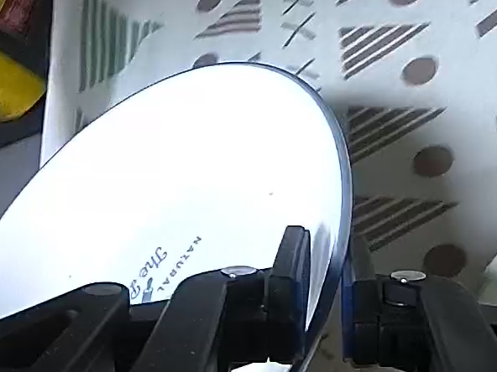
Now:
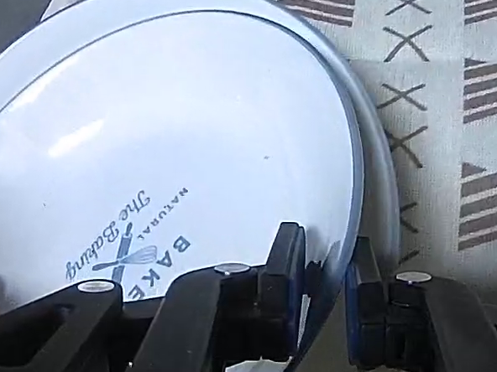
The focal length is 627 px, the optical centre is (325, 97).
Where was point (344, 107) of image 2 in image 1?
hidden
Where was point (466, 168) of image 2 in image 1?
hidden
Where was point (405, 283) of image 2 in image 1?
on the gripper
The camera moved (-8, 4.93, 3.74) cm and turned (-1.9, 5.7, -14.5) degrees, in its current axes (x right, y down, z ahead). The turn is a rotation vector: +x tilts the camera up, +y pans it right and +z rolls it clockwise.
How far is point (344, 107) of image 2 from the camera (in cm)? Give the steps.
Match in image 1: hidden, so can't triangulate
Estimated depth ≈ 16.5 cm
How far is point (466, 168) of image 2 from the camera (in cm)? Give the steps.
Match in image 1: hidden, so can't triangulate
Estimated depth ≈ 21.8 cm
